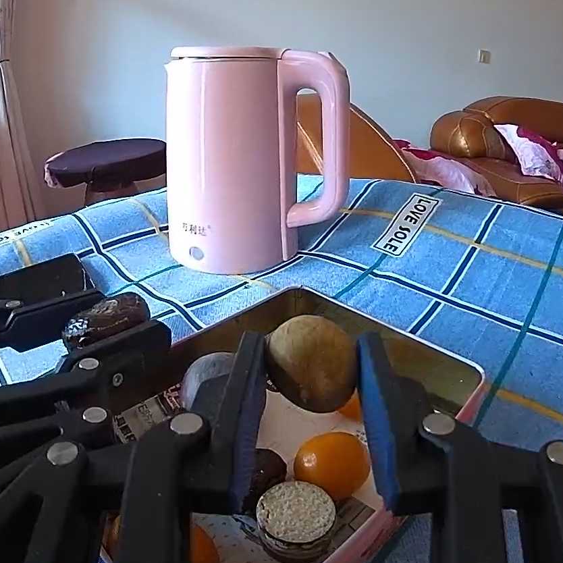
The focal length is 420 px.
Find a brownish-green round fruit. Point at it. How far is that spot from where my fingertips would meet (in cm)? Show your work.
Where the fingertips would meet: at (310, 351), depth ≈ 12.9 cm
Brownish-green round fruit: at (311, 364), depth ≈ 10.7 cm
Forward = object depth − fingertip depth = 10.7 − 12.9 = -2.2 cm
Right of the fingertips ≈ 0.0 cm
Down from the fingertips ≈ -0.3 cm
Straight-line distance = √(forward² + right² + down²) = √((-2.2)² + 0.0² + (-0.3)²) = 2.2 cm
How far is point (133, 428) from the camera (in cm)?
20.8
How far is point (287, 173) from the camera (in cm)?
39.3
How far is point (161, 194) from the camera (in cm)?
51.9
